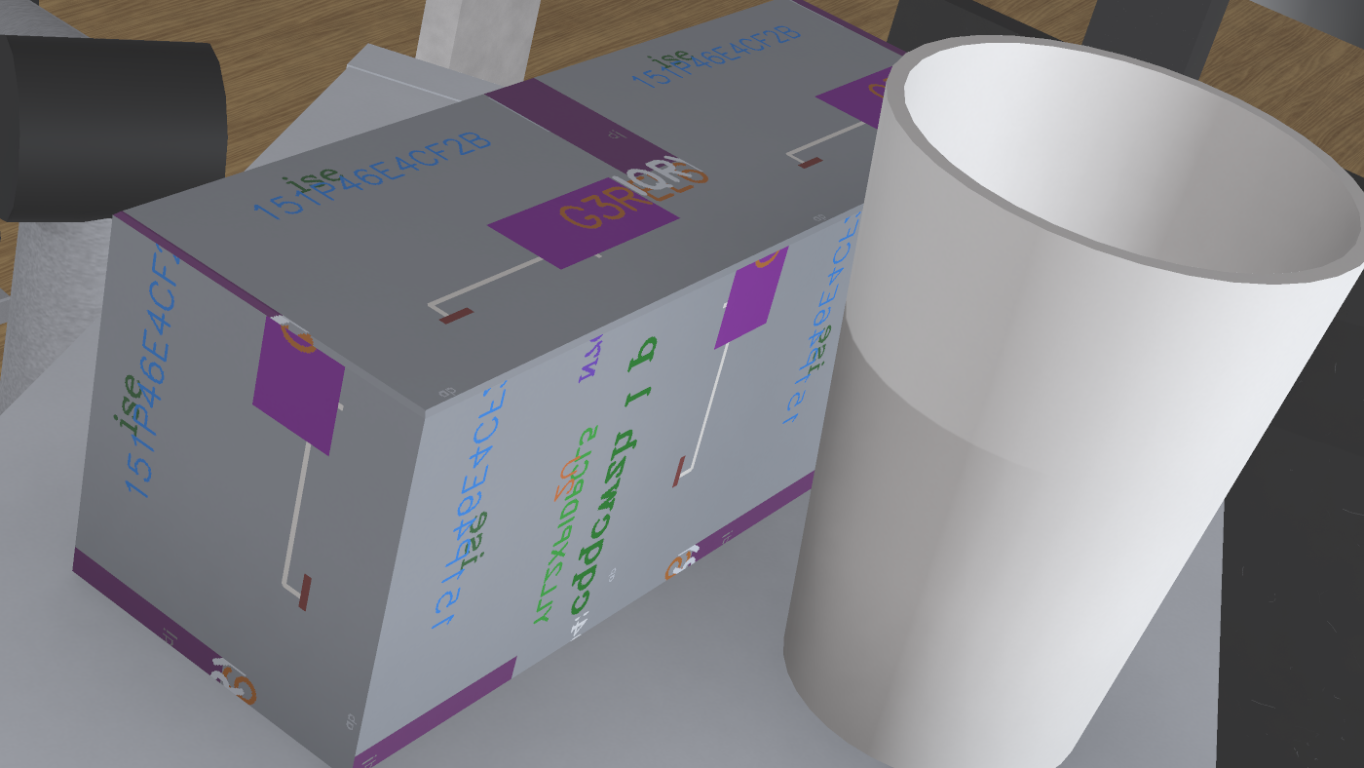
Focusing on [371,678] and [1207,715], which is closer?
[371,678]

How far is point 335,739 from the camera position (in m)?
0.363

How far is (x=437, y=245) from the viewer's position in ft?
1.213

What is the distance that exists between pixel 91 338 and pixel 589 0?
407.4cm

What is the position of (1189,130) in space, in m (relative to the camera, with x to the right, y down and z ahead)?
(0.090, -0.045, 0.400)

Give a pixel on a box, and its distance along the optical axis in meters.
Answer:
[477, 370], 0.340 meters

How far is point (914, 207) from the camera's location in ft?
1.152

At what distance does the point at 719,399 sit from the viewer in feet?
1.341

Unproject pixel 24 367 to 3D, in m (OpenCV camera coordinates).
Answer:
(-0.205, -0.005, 0.702)

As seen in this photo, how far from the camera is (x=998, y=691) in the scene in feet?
1.266

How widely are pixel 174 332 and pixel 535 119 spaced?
9.2 cm

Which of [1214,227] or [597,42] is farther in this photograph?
[597,42]

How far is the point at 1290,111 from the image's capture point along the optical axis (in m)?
4.846

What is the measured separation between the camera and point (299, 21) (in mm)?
4061

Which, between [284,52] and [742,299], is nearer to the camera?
[742,299]

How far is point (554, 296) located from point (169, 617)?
8.7cm

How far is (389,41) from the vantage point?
4080 millimetres
